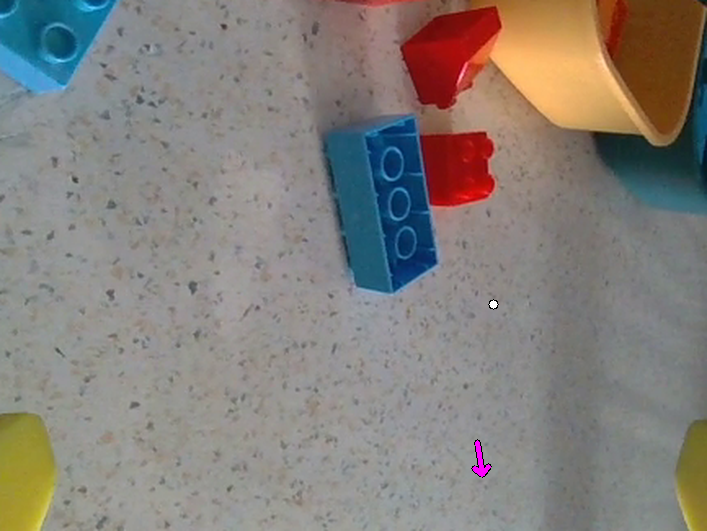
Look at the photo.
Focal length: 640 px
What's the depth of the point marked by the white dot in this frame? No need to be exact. 347 millimetres
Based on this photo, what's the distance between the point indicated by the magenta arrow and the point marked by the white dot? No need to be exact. 94 millimetres
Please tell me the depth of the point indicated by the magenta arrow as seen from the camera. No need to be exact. 357 millimetres
